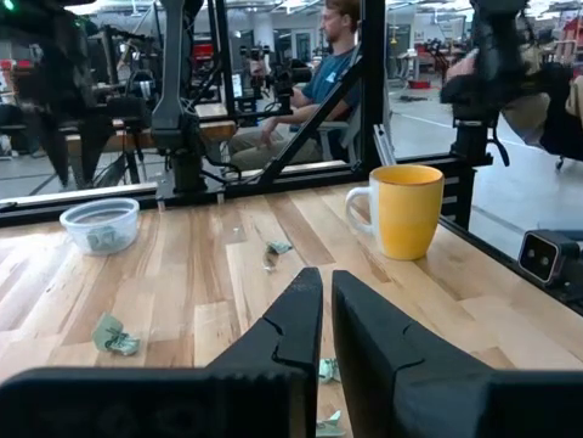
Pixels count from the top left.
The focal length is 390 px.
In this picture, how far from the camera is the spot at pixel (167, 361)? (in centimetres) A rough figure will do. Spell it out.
thirty-five centimetres

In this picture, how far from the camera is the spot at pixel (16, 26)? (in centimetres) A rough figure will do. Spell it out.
forty-two centimetres

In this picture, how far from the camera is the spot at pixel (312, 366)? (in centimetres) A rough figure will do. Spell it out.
six centimetres

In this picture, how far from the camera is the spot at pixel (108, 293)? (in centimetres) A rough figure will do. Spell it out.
forty-six centimetres

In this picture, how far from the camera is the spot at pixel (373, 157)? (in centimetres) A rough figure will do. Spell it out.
seventy-seven centimetres

